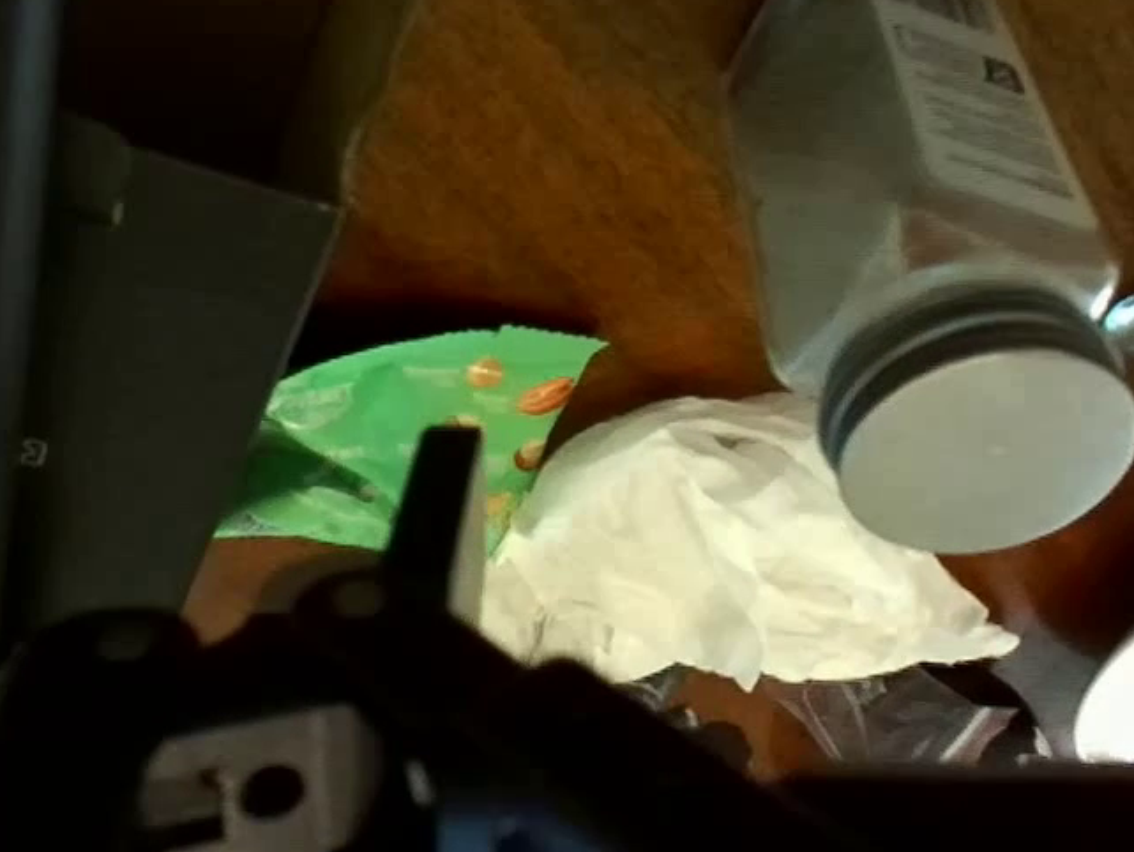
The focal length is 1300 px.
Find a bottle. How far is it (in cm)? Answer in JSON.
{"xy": [929, 248], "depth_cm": 18.3}
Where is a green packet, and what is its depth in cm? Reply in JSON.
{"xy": [490, 380], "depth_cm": 31.3}
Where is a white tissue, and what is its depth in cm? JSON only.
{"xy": [686, 554], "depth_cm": 34.2}
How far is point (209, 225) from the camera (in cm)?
19.9
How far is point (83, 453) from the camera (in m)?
0.237
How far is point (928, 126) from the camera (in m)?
0.196
